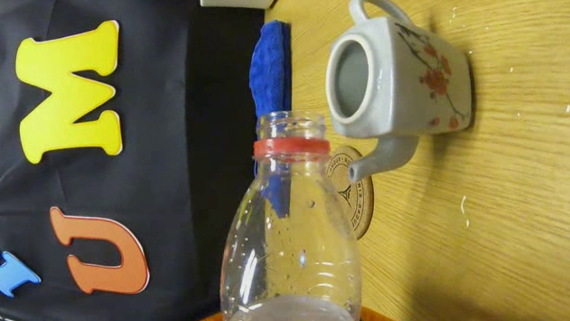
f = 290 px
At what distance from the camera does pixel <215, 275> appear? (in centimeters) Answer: 64.2
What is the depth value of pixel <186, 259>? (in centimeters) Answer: 62.2
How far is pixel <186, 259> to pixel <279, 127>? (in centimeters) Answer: 63.6
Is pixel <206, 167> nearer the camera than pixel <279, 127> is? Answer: no
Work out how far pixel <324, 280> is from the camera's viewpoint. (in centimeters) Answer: 9.1
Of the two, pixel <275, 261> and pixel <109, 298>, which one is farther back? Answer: pixel <109, 298>
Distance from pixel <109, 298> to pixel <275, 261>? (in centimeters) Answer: 80.0
